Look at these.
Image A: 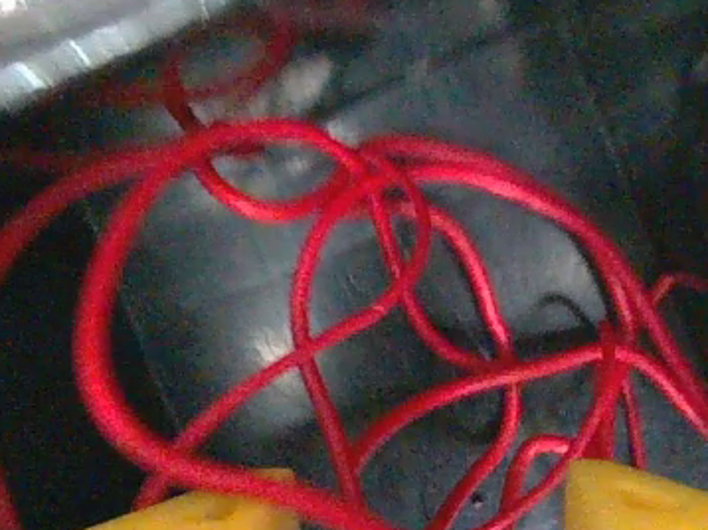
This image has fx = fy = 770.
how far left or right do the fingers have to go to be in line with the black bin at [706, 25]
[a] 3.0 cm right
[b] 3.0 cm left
[a]
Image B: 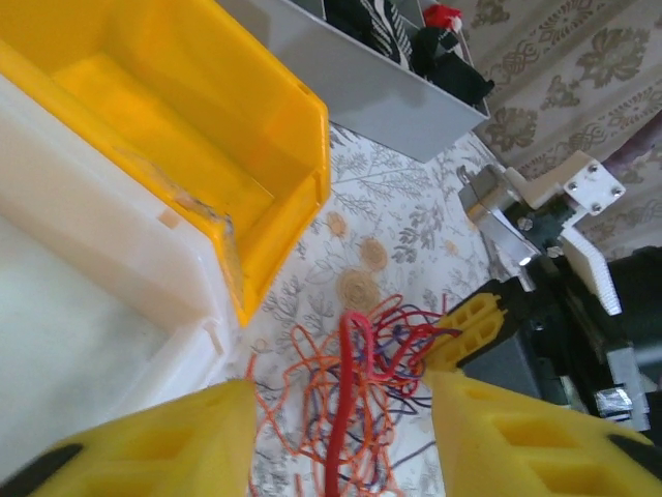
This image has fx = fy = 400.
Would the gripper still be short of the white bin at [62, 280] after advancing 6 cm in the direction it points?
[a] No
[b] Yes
[b]
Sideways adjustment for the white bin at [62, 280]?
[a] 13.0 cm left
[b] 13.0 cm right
[a]
